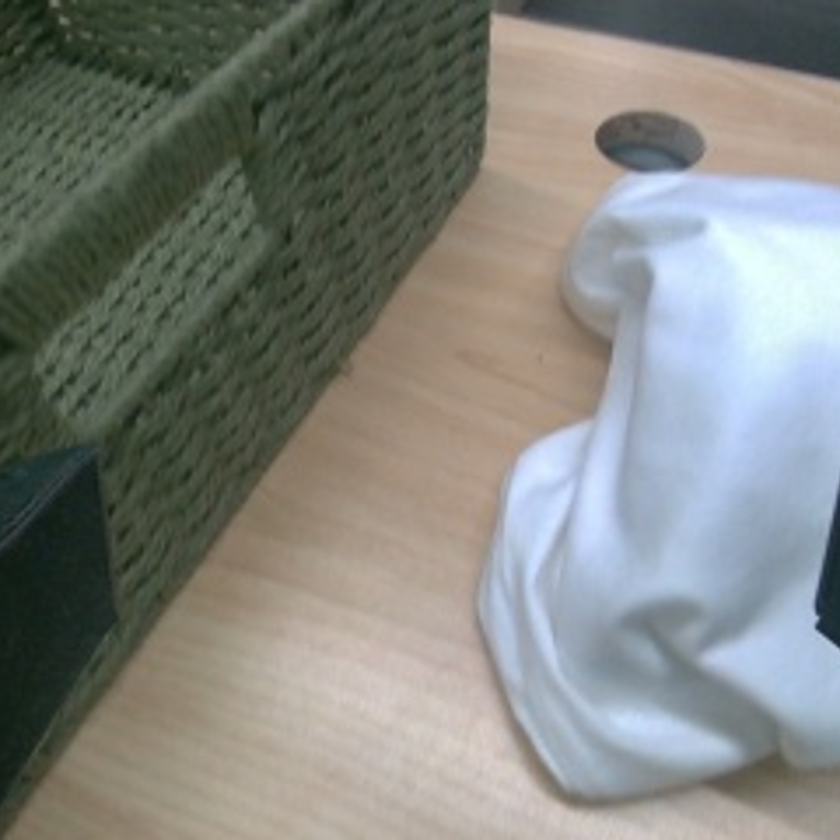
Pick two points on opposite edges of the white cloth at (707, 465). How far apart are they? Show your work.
Physical span ≈ 17.1 cm
Endpoints: (692, 780), (722, 179)
Apparent span = sqrt((722 - 692)^2 + (780 - 179)^2) = 602 px
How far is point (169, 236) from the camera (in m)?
0.32
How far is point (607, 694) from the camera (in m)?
0.18
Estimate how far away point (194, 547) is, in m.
0.23
